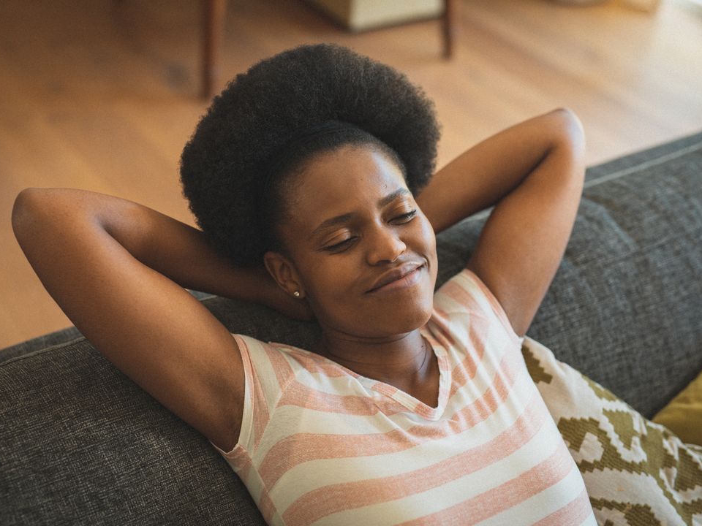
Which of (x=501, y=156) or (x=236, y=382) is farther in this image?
(x=501, y=156)

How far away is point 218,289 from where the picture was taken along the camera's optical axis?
3.68 feet

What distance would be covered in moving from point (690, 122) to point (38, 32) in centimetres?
251

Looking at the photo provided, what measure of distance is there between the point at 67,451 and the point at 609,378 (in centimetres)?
84

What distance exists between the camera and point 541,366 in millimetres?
1191

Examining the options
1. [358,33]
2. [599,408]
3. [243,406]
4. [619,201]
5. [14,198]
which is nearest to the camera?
[243,406]

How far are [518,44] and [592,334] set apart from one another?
7.99ft

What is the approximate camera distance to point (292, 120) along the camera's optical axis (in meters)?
1.02

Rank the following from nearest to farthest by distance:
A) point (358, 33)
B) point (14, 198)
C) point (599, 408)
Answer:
point (599, 408)
point (14, 198)
point (358, 33)

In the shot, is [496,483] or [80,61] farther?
[80,61]

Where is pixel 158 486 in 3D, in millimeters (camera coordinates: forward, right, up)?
(945, -226, -263)

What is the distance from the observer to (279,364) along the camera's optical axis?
1.01 metres

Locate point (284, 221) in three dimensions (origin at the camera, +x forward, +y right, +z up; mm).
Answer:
(1039, -86, 53)

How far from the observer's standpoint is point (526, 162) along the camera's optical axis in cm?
131

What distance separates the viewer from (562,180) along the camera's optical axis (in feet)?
4.19

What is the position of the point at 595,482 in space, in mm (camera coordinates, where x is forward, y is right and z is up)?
(1124, 342, -308)

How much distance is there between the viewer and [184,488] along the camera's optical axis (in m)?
0.96

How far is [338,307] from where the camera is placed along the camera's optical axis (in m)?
1.02

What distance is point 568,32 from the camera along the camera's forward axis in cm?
363

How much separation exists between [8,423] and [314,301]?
40cm

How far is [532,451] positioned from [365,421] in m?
0.22

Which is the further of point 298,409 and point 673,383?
point 673,383

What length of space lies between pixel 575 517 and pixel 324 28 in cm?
269
